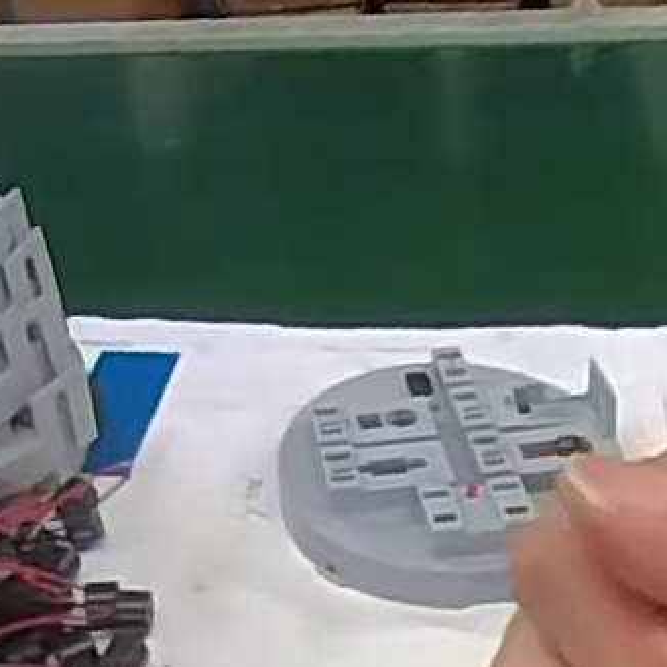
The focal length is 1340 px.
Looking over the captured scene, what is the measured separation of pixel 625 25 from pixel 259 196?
1.151 feet

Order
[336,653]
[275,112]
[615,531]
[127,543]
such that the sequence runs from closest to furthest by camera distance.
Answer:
[615,531], [336,653], [127,543], [275,112]

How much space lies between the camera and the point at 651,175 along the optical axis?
1052mm

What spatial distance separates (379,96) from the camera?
3.221 ft

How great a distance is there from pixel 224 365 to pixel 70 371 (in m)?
0.092

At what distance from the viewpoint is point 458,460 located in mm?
408

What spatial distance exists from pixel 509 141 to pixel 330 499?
0.669m

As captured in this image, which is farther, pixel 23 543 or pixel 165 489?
pixel 165 489

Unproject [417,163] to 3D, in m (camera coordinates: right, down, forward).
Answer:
(0.066, -0.134, 1.062)

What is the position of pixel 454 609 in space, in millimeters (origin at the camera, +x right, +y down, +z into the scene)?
(33, 76, 384)

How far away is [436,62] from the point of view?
0.929 meters

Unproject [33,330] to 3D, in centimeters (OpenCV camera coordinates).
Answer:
(-9.2, -0.1, 40.6)

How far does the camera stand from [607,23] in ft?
2.811

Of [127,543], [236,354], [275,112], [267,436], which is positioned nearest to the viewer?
[127,543]

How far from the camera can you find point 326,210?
1119 millimetres

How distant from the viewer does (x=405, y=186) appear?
3.561 feet

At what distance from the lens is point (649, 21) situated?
2.835 ft

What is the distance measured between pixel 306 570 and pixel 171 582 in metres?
0.039

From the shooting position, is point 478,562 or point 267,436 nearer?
point 478,562

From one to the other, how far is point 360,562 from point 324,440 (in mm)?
44

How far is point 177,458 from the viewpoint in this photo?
450 millimetres

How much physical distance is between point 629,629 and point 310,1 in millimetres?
2431

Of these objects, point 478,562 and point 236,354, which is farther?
point 236,354
